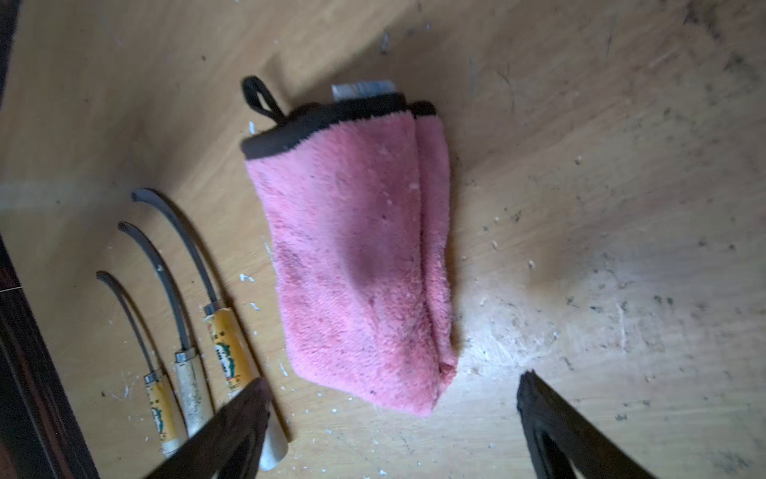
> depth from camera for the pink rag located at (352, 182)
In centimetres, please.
Around 10.9 cm.
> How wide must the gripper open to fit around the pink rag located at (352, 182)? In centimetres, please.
About 9.1 cm across.
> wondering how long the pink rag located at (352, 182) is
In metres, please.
Roughly 0.129 m at its longest.
